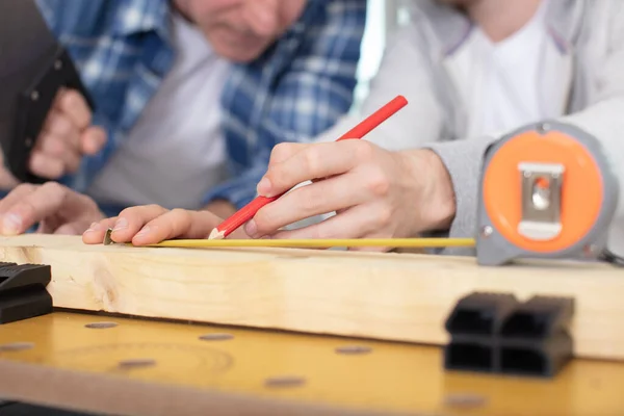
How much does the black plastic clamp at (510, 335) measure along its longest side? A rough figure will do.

6 centimetres

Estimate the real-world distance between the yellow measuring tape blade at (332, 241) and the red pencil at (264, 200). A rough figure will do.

8 centimetres

